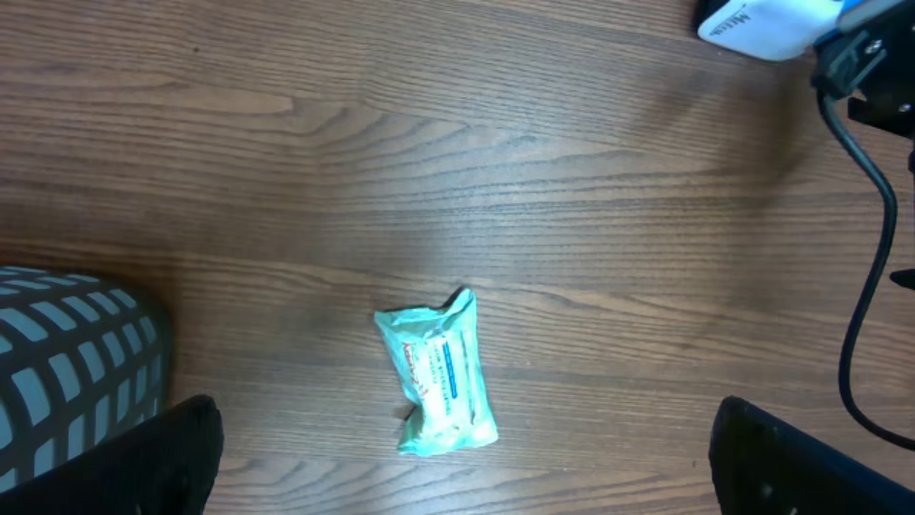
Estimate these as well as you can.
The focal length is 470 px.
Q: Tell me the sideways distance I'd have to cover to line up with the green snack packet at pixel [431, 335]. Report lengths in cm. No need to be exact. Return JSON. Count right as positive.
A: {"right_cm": -2}
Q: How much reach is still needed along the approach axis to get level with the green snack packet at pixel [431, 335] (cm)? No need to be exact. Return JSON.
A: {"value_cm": 22}
